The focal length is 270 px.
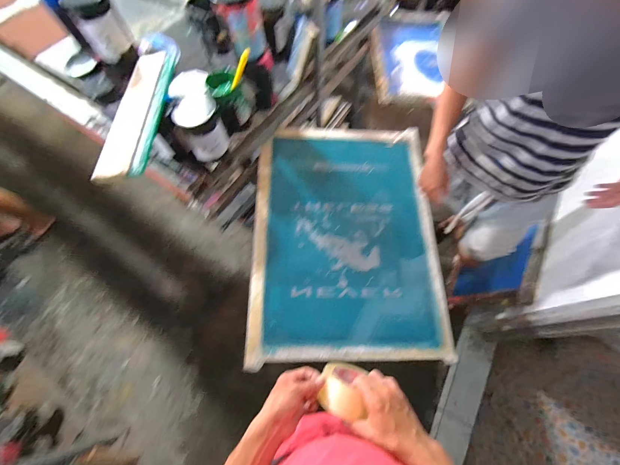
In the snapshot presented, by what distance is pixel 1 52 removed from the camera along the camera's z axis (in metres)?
1.09

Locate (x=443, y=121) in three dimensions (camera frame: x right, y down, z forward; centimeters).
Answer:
(35.7, -29.7, 72.5)

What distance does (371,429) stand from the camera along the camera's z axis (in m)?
0.43

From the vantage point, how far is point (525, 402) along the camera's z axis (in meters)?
1.19

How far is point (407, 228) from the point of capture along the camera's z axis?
0.89 m

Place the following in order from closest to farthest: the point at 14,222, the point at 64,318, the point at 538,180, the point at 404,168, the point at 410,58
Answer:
the point at 538,180, the point at 404,168, the point at 410,58, the point at 64,318, the point at 14,222

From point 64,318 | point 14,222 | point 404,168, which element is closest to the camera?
point 404,168

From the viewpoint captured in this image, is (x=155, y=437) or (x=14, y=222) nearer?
(x=155, y=437)

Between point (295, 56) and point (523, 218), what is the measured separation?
0.91m

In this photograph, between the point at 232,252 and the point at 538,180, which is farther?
the point at 232,252

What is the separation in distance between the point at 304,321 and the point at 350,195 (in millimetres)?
442

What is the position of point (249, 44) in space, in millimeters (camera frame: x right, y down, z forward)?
(-166, -512, 740)

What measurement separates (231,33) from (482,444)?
1742 mm

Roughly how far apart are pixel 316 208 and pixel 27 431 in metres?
1.26

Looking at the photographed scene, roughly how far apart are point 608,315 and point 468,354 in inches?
24.84

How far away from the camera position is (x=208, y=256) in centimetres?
158.7

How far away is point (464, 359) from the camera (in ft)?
4.03

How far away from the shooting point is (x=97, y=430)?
1.11 m

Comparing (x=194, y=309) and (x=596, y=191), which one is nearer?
(x=596, y=191)

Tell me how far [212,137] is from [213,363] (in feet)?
3.60

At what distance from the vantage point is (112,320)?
55.62 inches

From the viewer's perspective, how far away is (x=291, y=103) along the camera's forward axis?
100.3 cm

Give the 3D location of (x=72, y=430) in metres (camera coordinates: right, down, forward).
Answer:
(-0.937, 0.782, 1.070)
